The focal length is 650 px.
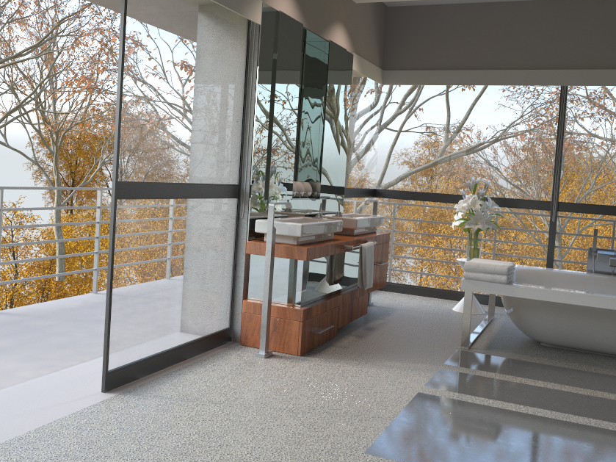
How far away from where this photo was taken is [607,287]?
5357 millimetres

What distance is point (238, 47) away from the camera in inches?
286

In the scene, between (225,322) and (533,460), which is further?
(225,322)

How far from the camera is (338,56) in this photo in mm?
5548

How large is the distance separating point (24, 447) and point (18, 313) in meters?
2.50

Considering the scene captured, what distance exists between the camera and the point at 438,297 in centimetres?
673

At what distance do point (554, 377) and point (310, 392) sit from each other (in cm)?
166

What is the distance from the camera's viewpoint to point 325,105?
17.7 ft

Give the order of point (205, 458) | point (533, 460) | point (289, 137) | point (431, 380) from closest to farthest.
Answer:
point (205, 458)
point (533, 460)
point (431, 380)
point (289, 137)

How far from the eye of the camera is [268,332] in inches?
166

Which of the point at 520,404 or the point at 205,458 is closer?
the point at 205,458

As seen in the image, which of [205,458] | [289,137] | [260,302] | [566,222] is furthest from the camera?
[566,222]

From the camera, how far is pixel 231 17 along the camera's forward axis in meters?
7.51

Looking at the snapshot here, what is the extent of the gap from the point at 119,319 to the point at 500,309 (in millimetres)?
3880

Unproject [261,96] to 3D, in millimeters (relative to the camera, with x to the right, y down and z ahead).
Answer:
(-315, -917, 4411)

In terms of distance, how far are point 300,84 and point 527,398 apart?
3092mm

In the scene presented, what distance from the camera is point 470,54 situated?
6.44m

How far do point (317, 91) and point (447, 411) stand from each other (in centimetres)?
299

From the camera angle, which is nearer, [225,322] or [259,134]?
[259,134]

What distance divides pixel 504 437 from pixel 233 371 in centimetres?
156

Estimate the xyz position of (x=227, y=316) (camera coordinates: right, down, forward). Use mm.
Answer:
(-812, 854, 6590)

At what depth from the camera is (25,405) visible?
3133 mm

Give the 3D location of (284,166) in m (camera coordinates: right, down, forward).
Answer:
(-0.17, -0.48, 4.79)
